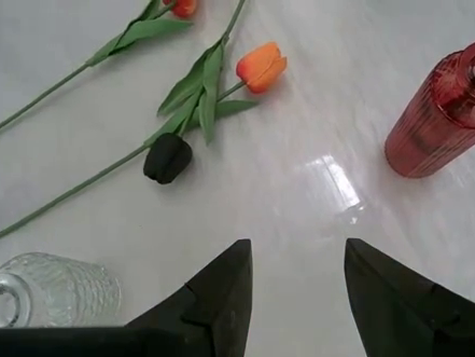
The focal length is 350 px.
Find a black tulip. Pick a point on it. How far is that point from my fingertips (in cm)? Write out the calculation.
Where the fingertips would meet: at (300, 256), depth ≈ 10.9 cm
Black tulip: at (169, 156), depth ≈ 29.3 cm
Forward = object depth − fingertip depth = 29.3 − 10.9 = 18.4 cm
Right of the fingertips ≈ -9.2 cm
Down from the fingertips ≈ -5.2 cm
Straight-line distance = √(forward² + right² + down²) = √(18.4² + (-9.2)² + (-5.2)²) = 21.2 cm
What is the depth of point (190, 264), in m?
0.303
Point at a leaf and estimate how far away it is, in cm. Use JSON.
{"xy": [212, 65], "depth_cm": 32.3}
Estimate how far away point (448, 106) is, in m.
0.205
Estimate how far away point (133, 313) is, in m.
0.300
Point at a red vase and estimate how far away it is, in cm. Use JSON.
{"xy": [459, 108], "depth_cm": 20.1}
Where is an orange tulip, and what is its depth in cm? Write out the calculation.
Position in the image: (263, 65)
Edge pixels: (244, 82), (280, 53)
Apparent size = √((280 − 244)² + (82 − 53)²) = 46 px
True size ≈ 4.1 cm
Depth = focal length × true size ÷ apparent size = 350 × 4.1 ÷ 46 = 31.2 cm
